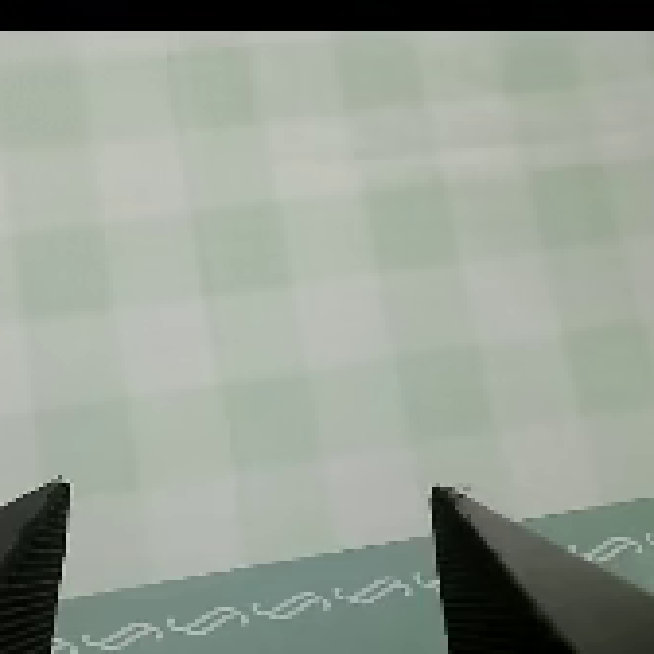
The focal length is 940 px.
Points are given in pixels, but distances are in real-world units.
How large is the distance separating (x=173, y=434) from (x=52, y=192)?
0.392ft

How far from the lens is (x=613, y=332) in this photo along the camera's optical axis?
1.429 feet

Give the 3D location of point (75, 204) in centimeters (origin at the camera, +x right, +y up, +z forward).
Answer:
(-11.0, 5.4, 40.7)

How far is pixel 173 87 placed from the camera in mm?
428

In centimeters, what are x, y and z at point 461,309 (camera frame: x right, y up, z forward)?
(6.0, 0.8, 42.6)

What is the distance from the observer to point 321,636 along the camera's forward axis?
38.0 centimetres

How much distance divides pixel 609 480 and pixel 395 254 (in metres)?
0.14

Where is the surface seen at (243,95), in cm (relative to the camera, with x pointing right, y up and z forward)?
(-3.9, 10.6, 43.3)

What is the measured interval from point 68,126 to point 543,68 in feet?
0.74

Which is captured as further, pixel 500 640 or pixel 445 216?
pixel 445 216

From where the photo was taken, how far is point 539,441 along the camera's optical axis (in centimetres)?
41.7

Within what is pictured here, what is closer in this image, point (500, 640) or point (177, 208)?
point (500, 640)

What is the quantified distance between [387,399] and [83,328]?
13.5 centimetres

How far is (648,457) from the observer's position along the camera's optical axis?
16.67 inches

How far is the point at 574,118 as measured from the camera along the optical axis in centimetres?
45.9

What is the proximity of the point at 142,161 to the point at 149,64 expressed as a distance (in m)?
0.05

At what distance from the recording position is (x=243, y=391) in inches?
15.75

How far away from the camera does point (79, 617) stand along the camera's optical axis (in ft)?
1.20

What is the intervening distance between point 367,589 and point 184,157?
206 mm

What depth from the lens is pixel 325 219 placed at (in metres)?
0.42
